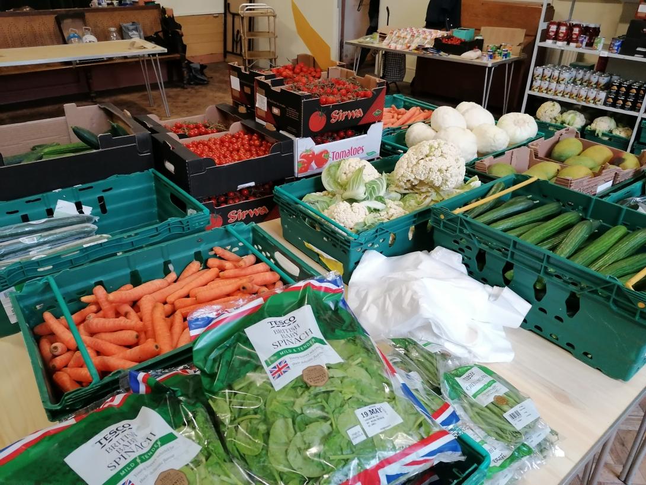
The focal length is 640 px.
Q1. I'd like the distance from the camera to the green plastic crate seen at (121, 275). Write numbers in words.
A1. Five feet.

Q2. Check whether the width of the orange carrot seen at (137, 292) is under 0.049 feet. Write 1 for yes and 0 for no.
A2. 0

